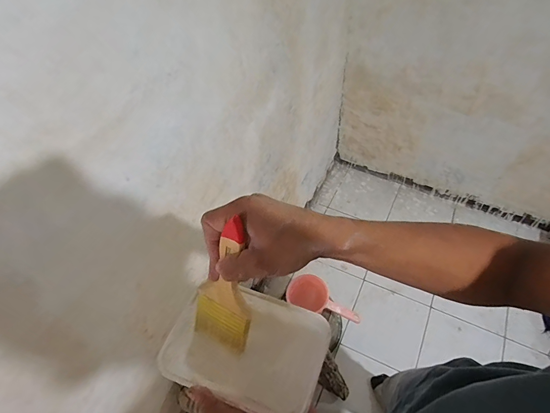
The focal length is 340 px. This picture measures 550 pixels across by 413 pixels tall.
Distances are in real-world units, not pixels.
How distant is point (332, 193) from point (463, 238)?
1.427m

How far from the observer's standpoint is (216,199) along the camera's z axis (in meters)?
0.887

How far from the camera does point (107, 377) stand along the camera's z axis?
72.9 cm

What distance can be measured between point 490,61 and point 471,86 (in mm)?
124

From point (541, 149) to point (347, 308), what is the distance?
106.0 cm

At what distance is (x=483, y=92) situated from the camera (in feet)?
4.152

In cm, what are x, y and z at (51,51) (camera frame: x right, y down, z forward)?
(-26.2, -18.3, 42.8)

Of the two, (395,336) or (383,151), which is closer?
(395,336)

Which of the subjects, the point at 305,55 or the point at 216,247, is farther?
the point at 305,55

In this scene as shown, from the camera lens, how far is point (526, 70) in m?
1.142

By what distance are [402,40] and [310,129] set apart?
483mm

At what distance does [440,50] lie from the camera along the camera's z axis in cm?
122.3

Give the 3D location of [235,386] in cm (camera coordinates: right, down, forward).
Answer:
(-4.7, 22.1, 42.5)

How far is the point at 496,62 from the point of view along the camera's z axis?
115.6cm

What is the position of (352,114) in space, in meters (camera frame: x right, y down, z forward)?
(0.372, -0.436, 1.573)

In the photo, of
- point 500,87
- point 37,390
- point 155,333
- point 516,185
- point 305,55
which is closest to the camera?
point 37,390

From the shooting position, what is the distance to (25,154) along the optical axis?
17.54 inches

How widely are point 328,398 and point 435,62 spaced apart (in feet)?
4.354

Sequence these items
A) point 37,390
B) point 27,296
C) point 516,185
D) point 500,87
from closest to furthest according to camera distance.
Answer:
point 27,296 → point 37,390 → point 500,87 → point 516,185

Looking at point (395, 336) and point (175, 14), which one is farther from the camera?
point (395, 336)

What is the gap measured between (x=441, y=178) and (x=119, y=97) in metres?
1.538

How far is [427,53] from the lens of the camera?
1.250 meters

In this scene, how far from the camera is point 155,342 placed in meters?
0.816
